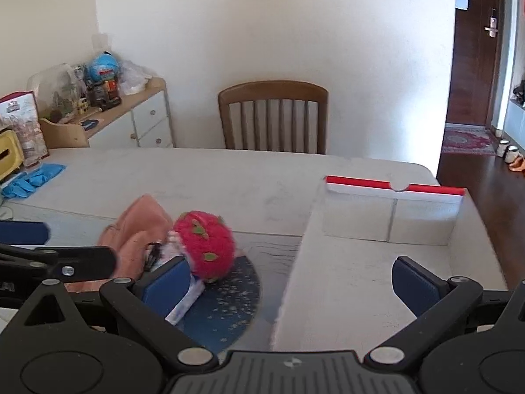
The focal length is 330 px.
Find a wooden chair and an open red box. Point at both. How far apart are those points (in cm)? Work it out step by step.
Wooden chair: pixel (273, 117), depth: about 135.6 cm
Open red box: pixel (382, 265), depth: about 43.7 cm
Offset in the image plane: about 43.8 cm
Depth offset = 135.6 - 43.7 = 91.9 cm
Straight-line distance = sqrt(offset in the image plane^2 + depth offset^2) = sqrt(43.8^2 + 91.9^2) = 101.8 cm
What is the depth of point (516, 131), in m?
2.421
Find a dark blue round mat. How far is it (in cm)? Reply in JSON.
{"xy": [234, 306], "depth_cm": 39.0}
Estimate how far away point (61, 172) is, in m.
0.734
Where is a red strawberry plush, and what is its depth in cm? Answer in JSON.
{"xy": [205, 244], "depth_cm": 38.1}
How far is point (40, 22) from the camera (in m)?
0.888
